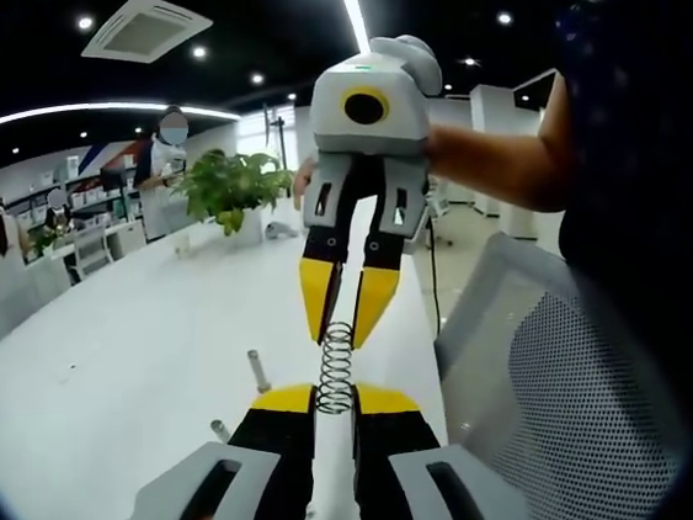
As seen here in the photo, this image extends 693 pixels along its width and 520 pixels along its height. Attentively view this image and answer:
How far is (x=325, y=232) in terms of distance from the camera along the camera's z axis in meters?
0.159

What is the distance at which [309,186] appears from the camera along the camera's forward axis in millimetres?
172

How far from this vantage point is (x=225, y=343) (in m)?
0.347

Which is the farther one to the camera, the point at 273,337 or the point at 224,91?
the point at 224,91

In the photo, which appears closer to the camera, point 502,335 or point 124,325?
point 502,335

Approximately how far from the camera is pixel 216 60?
2.630 metres

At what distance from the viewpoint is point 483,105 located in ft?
9.633

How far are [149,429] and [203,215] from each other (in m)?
0.693

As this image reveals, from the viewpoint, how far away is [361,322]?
139mm

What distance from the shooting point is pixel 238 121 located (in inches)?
187.80

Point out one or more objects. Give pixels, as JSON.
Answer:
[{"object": "spring", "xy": [336, 361]}]

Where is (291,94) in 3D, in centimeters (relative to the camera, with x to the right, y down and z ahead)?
(-108.9, -334.3, 438.6)

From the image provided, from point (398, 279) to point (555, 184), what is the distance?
0.929ft

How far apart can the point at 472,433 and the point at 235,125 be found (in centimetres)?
613.3

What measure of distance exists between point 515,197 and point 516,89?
5.275 metres

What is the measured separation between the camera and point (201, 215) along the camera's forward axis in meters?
0.739

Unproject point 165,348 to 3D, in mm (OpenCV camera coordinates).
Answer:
(-291, 141, 327)

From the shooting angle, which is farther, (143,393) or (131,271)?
(131,271)
